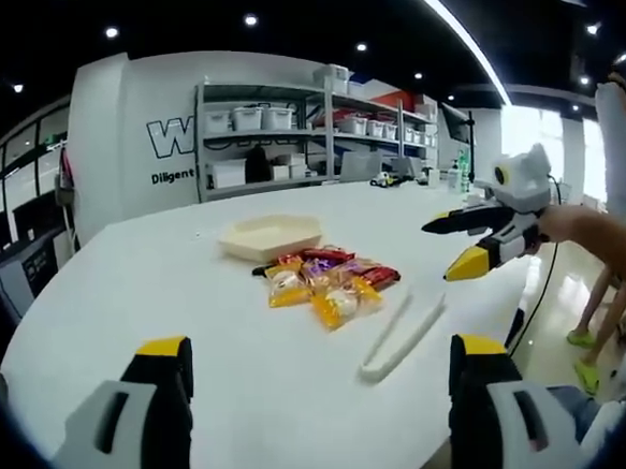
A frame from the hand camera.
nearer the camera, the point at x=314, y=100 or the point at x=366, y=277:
The point at x=366, y=277
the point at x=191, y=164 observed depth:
227 centimetres
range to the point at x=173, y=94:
188 centimetres
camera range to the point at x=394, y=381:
14 centimetres
